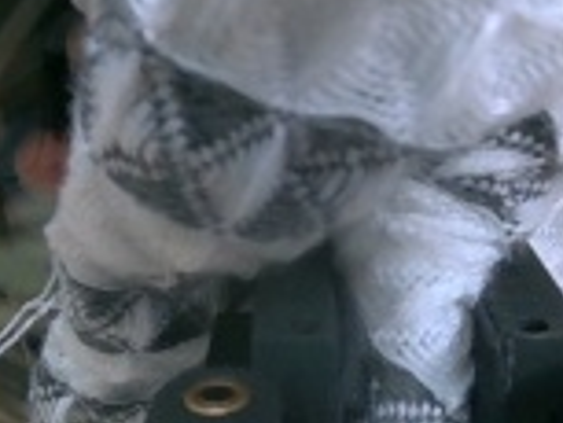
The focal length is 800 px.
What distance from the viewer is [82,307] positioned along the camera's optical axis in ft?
0.306

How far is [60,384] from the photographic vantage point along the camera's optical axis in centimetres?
10.0

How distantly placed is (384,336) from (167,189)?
0.027 meters

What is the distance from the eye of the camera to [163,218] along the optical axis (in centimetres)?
8.4

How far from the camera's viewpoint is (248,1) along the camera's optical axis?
70mm

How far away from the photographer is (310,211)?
8.5 cm

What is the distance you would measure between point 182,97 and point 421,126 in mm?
23

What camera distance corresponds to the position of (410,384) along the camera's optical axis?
0.082 meters

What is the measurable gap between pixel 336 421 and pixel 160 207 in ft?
0.092

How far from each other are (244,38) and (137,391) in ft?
0.159

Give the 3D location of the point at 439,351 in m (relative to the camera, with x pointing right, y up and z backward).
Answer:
(0.017, -0.015, -0.083)

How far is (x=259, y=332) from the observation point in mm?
78

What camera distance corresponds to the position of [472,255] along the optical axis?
0.086 m

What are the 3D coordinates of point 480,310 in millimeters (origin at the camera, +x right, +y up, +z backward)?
(21, -10, -83)

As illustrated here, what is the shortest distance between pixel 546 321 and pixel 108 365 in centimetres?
5.1

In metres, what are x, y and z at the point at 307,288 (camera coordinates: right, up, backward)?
(0.003, -0.008, -0.085)

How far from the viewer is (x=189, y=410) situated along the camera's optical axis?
0.069 metres
